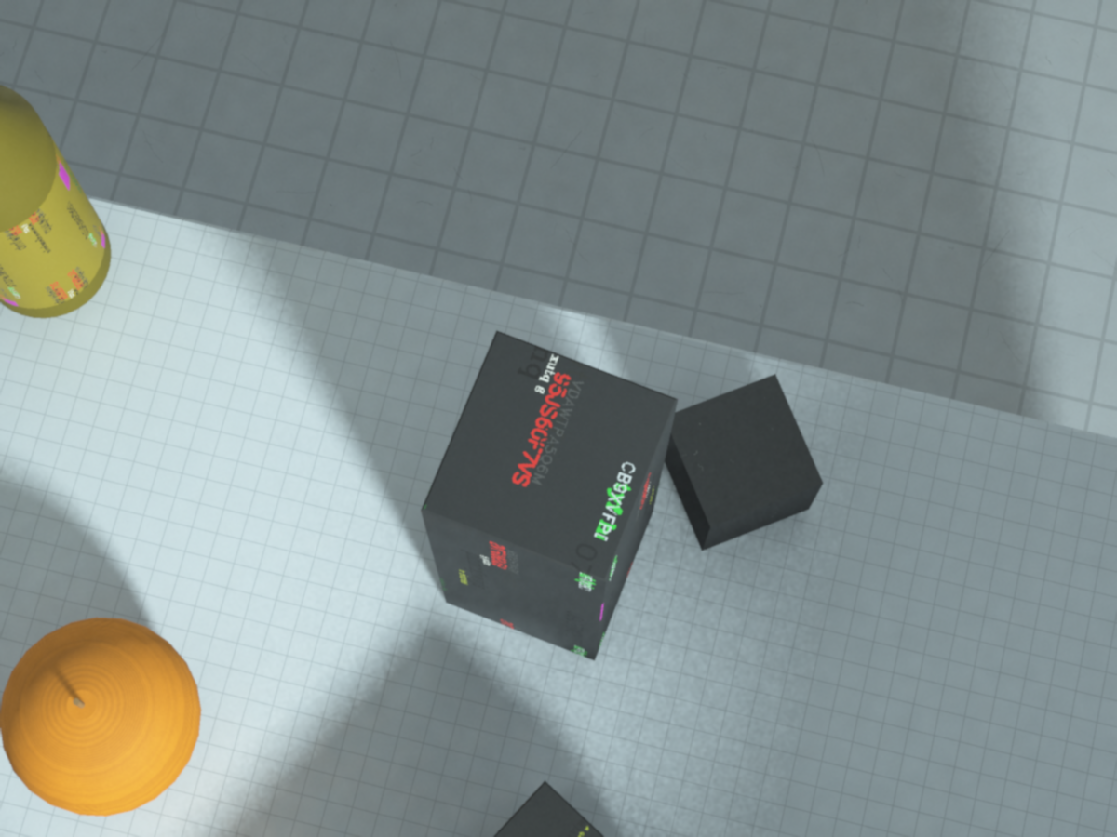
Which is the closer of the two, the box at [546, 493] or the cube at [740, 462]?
The box.
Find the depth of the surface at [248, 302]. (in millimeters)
Around 962 mm.
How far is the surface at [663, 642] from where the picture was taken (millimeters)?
Around 923 mm.
